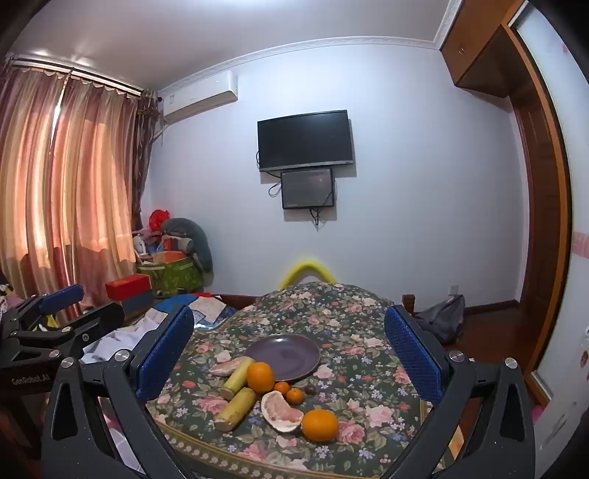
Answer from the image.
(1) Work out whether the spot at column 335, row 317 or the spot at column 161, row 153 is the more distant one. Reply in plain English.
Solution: I'd go with the spot at column 161, row 153.
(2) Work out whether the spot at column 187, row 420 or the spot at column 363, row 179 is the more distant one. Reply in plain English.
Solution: I'd go with the spot at column 363, row 179.
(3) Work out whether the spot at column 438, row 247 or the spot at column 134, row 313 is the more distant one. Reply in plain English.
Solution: I'd go with the spot at column 438, row 247.
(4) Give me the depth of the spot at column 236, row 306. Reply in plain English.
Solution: The depth is 1.28 m.
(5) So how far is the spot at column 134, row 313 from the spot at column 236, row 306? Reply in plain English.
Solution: About 0.63 m apart.
